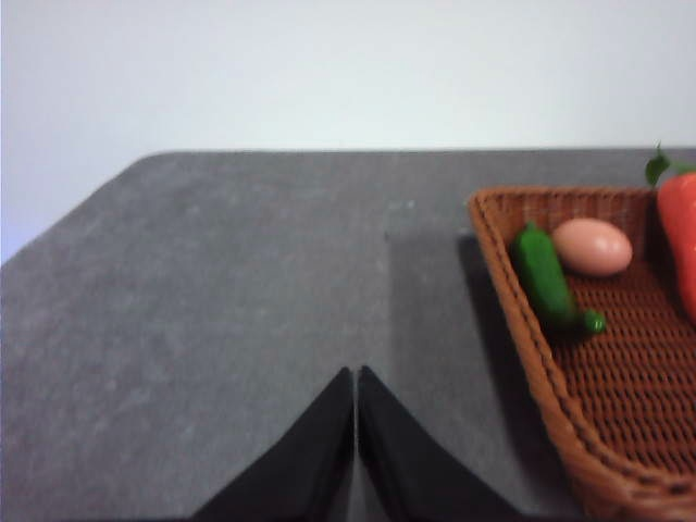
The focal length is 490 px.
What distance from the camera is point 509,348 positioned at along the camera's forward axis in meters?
0.333

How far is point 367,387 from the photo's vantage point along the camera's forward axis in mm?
108

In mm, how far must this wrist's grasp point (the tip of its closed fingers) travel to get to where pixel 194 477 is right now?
172

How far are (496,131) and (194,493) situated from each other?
0.620m

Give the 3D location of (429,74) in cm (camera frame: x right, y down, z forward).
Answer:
(9.8, -25.3, 66.9)

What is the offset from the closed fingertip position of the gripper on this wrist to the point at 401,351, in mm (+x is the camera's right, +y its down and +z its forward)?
(30, 31, 209)

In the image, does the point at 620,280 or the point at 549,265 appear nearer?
the point at 549,265

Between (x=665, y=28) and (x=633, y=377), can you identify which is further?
(x=665, y=28)

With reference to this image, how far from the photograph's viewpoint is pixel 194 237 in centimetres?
48.0

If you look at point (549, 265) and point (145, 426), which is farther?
point (549, 265)

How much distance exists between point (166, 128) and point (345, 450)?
0.694 metres

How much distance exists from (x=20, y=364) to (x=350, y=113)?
19.97 inches

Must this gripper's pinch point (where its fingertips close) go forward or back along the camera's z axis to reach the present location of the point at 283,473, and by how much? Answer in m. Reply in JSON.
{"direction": "back", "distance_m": 0.046}

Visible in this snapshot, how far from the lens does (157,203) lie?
559 mm

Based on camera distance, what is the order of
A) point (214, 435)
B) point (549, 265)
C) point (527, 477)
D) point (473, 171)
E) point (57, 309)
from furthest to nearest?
point (473, 171) → point (57, 309) → point (549, 265) → point (214, 435) → point (527, 477)

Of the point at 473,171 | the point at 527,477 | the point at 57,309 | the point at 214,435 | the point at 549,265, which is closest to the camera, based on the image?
the point at 527,477

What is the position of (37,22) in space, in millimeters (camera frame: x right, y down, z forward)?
(-415, -312, 642)

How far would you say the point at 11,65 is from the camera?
66.5 centimetres

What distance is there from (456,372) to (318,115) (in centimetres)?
48.4

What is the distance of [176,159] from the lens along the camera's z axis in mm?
706

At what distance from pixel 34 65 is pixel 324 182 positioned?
43.2 centimetres

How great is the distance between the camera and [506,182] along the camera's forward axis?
597 millimetres

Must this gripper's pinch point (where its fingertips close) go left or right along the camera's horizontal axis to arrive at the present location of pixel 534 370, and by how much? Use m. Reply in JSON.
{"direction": "right", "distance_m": 0.080}

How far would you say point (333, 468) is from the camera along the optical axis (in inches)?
3.54

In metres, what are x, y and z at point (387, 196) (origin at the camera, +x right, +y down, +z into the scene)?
(0.036, -0.075, 0.568)

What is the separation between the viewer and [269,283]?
0.407 m

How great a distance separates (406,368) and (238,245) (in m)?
0.222
